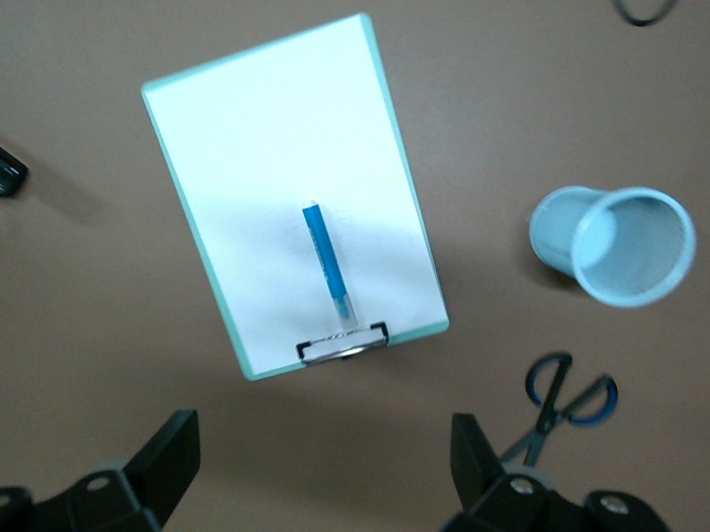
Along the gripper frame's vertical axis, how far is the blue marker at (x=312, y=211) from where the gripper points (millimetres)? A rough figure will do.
up: 85 mm
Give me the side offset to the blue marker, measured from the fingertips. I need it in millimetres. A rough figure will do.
left: 30 mm
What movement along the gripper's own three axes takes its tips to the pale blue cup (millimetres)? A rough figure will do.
right: 254 mm / up: 58 mm / forward: 226 mm
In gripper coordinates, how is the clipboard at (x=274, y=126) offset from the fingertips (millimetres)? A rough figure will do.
left: 65 mm / up: 164 mm / forward: 261 mm
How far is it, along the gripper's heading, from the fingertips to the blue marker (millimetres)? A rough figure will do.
roughly 254 mm
